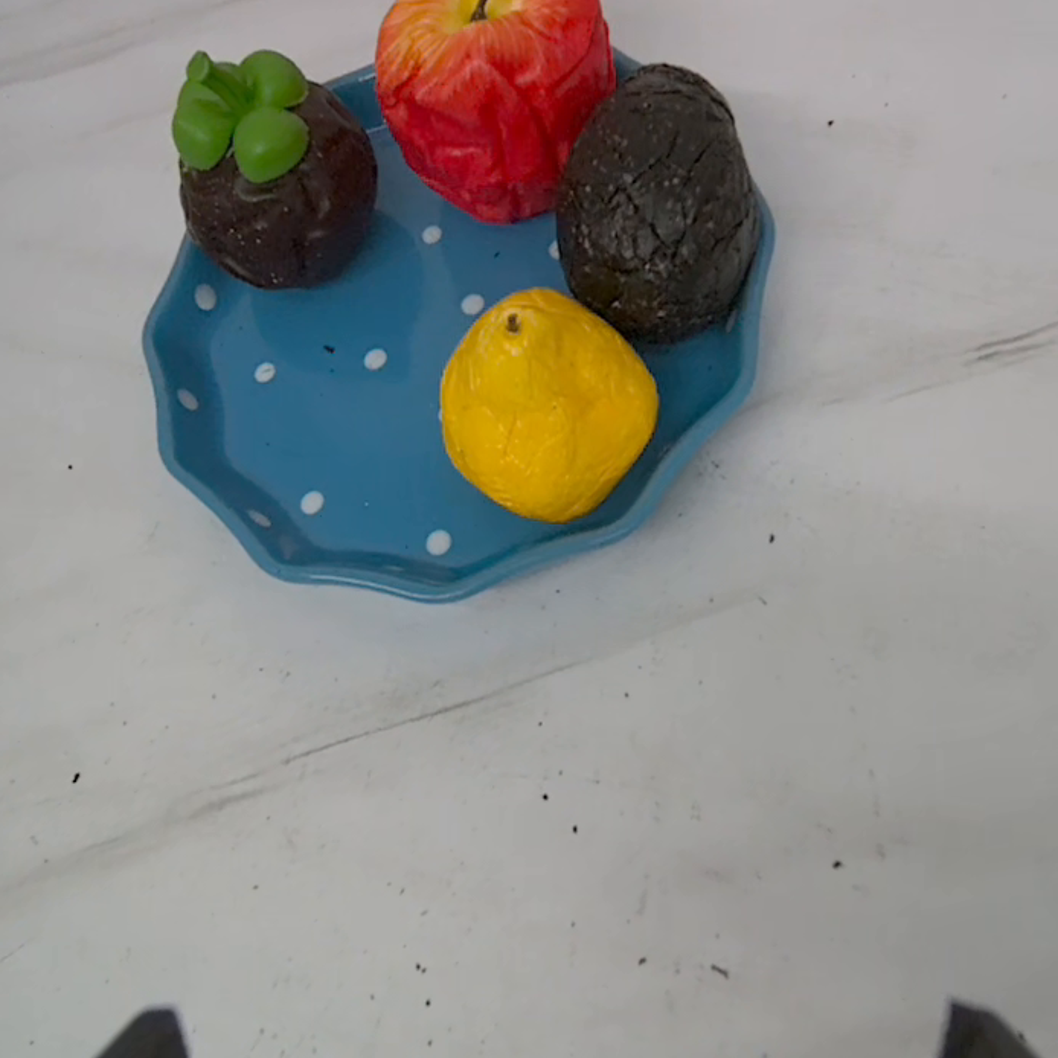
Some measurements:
(1) Does the green-topped dark fruit @ (275, 145) have a width smaller than 0.08 metres? Return JSON.
Solution: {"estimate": true}
(2) Is the yellow lemon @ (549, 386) less than 0.04 metres in width? Return JSON.
Solution: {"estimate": false}
(3) Horizontally, relative to the green-topped dark fruit @ (275, 145), is the yellow lemon left or right in the picture? Return JSON.
Solution: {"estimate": "right"}
(4) Versus the fruit bowl @ (294, 380), is the red apple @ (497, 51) further right or further left in the image? Return JSON.
Solution: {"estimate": "right"}
(5) To bring the dark avocado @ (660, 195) to the red apple, is the motion to the right or to the left in the image? Return JSON.
Solution: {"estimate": "left"}
(6) From what you can see, is the dark avocado too wide to fit between fingers opened to 0.02 metres? Return JSON.
Solution: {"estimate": true}
(7) Which vertical direction in the frame gets the yellow lemon over to the green-topped dark fruit @ (275, 145)? Return JSON.
Solution: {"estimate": "up"}
